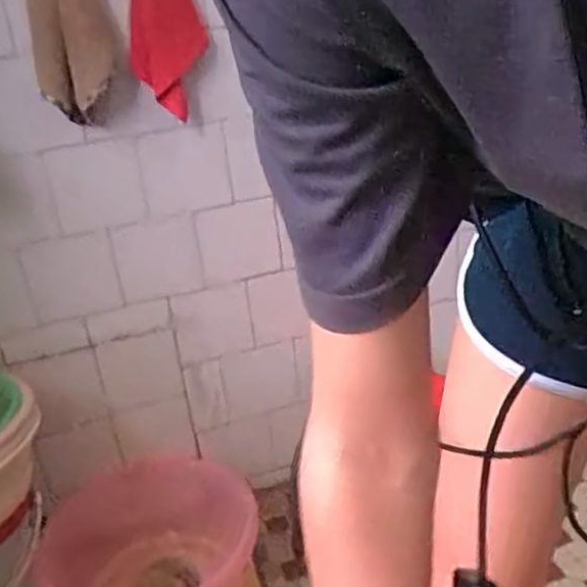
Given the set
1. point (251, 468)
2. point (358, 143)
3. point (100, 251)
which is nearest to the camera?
point (358, 143)

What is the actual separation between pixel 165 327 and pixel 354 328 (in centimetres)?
107.6

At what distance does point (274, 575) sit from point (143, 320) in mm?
529

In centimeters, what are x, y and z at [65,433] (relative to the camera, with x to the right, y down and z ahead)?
(-41.8, 25.6, 129.7)

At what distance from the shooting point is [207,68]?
1.227 metres

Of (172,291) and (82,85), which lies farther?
(172,291)

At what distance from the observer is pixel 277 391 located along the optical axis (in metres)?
1.485

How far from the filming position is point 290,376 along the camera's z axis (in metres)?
1.493

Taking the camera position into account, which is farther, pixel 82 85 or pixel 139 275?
pixel 139 275

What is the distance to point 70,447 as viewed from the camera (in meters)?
1.303

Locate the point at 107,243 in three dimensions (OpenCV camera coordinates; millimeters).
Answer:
(-346, -94, 1301)

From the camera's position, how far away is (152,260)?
1321mm

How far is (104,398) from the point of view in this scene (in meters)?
1.375

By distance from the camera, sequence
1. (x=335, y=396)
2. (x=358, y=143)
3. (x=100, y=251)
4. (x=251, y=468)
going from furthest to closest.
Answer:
(x=251, y=468) → (x=100, y=251) → (x=335, y=396) → (x=358, y=143)

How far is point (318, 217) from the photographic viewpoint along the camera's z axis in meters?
0.308

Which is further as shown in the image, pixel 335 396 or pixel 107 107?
pixel 107 107

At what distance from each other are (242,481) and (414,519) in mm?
1132

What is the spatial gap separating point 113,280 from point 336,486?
3.362ft

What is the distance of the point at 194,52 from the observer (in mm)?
1211

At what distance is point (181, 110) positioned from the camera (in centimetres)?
121.8

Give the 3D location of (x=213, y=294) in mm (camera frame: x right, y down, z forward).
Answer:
(-155, 2, 1358)

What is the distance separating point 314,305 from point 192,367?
111.3cm

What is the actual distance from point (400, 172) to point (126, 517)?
3.998ft
